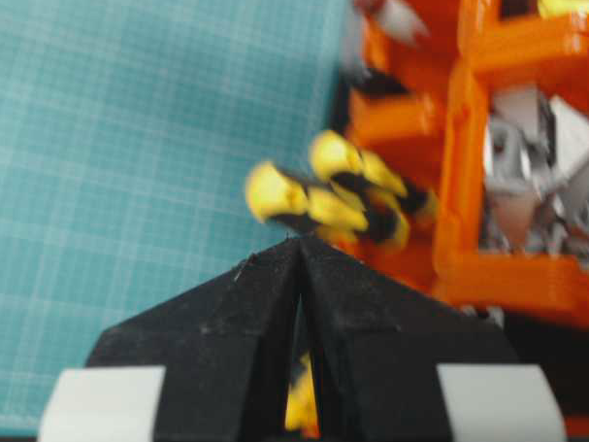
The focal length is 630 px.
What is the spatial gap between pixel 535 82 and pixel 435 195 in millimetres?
95

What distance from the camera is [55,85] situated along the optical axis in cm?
44.1

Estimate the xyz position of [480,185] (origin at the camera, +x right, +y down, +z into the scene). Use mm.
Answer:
(77, -15, 263)

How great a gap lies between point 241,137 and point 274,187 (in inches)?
8.30

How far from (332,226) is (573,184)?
0.348ft

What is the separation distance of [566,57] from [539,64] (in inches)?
0.42

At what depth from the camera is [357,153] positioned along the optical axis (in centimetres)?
32.1

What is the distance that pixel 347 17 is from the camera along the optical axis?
533 millimetres

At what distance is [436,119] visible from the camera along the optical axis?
322 millimetres

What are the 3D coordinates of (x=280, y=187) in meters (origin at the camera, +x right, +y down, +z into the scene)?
(-0.006, -0.015, 0.284)

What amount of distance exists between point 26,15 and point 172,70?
4.15 inches

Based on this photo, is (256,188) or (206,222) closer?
(256,188)

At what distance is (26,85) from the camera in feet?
1.42

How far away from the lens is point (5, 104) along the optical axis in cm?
42.7

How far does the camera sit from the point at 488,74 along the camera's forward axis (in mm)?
269

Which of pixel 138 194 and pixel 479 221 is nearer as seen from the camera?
pixel 479 221

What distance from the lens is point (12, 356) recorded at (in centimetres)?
40.8

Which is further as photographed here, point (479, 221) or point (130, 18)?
point (130, 18)

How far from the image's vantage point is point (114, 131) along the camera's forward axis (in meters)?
0.45

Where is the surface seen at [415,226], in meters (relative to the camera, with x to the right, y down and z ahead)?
(0.067, 0.003, 0.351)

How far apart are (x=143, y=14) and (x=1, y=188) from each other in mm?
164
